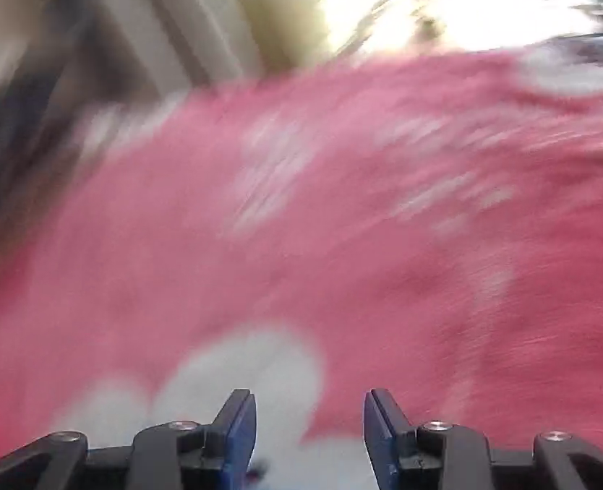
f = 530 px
Which object, pixel (223, 373) or pixel (363, 15), has more distance to the camera?
pixel (363, 15)

Please tell me the depth of pixel (11, 5) as seen from the camera. (in mm)
1348 mm

How far off is pixel (71, 14) from whoever took this picture (mm)?
1354 mm

